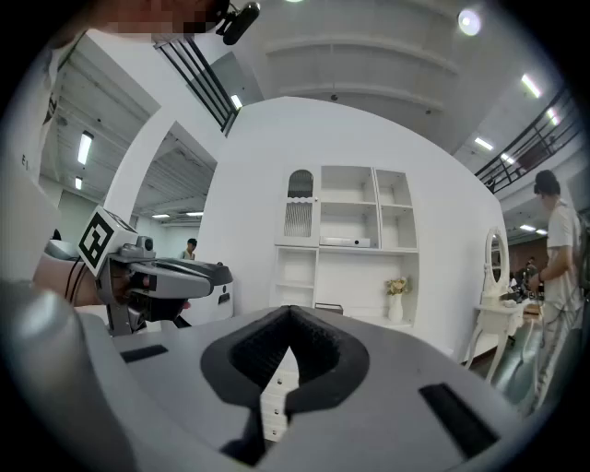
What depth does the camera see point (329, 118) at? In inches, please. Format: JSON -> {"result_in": 55.3}
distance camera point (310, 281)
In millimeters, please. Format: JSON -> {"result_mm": 1064}
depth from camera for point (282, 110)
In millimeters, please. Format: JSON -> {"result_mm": 1600}
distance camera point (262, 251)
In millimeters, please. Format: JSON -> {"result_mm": 1178}
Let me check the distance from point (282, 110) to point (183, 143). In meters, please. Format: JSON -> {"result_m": 1.413}
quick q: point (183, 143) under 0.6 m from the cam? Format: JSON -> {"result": false}
